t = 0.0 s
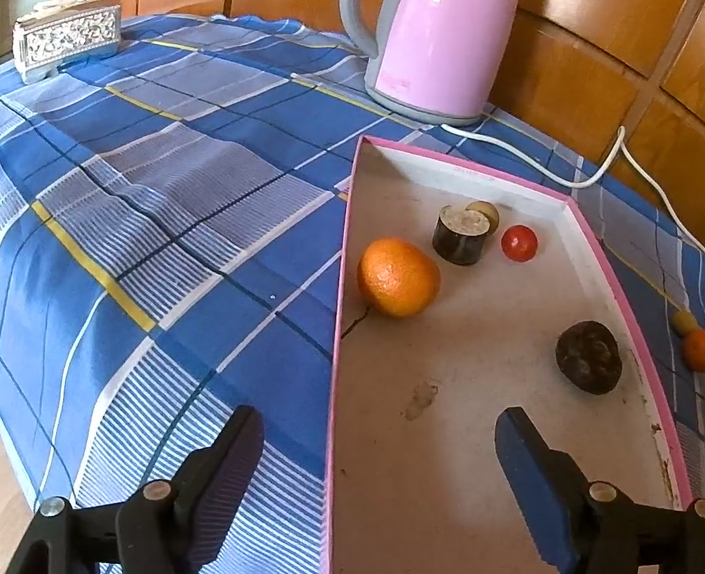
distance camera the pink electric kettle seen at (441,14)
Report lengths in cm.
The pink electric kettle seen at (441,14) sits 29.9 centimetres from the camera.

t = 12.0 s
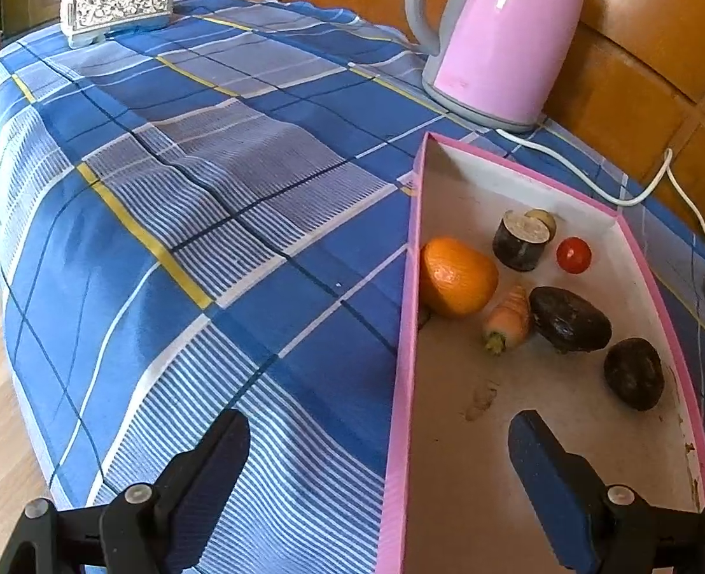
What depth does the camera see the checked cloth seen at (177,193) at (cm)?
Along the camera's viewing axis, the checked cloth seen at (177,193) is 20.3 centimetres out.

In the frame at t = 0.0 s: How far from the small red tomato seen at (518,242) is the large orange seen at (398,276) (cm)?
In the real scene, the large orange seen at (398,276) and the small red tomato seen at (518,242) are separated by 11.2 centimetres, point to point.

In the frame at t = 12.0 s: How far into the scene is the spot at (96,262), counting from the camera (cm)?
Seen from the camera, the spot at (96,262) lies at a depth of 17.3 centimetres.

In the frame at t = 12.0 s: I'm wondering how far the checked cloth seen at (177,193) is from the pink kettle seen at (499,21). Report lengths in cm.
In the real scene, the pink kettle seen at (499,21) and the checked cloth seen at (177,193) are separated by 32.1 centimetres, point to point.

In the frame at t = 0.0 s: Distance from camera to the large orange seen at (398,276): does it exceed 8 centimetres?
yes

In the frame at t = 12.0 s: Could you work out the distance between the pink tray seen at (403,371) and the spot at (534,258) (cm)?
Between the pink tray seen at (403,371) and the spot at (534,258), the distance is 13.0 centimetres.

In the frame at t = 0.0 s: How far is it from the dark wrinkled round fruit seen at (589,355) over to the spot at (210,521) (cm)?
Measured in 3D, the distance from the dark wrinkled round fruit seen at (589,355) to the spot at (210,521) is 19.2 centimetres.

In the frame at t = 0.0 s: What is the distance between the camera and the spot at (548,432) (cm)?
As far as I can tell, the spot at (548,432) is 16.7 centimetres from the camera.

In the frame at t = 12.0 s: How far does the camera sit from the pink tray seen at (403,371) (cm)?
Along the camera's viewing axis, the pink tray seen at (403,371) is 14.1 centimetres out.

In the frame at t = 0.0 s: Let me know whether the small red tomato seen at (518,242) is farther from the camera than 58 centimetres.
no

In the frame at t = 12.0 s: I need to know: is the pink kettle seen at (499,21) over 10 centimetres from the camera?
yes

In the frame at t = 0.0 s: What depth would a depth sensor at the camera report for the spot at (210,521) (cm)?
Looking through the camera, the spot at (210,521) is about 6.9 centimetres away.

